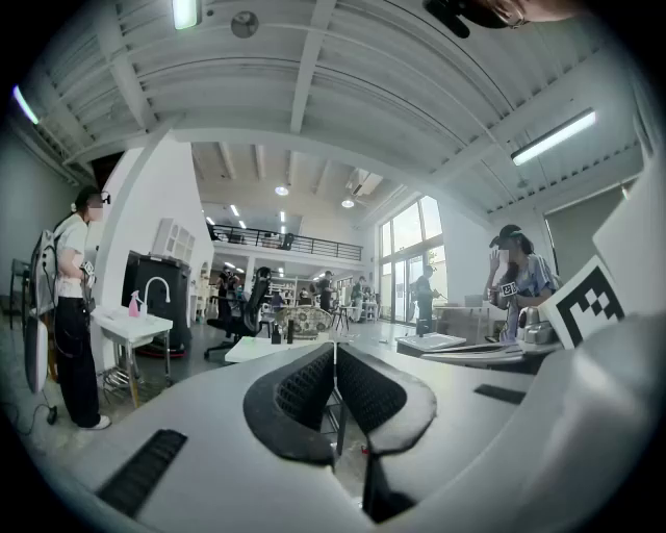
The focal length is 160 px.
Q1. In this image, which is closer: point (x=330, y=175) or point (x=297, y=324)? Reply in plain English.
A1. That's point (x=297, y=324).

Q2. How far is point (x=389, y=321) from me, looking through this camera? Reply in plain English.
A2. It's roughly 559 cm from the lens.

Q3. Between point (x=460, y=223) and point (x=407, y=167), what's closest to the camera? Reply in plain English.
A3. Point (x=407, y=167) is in front.

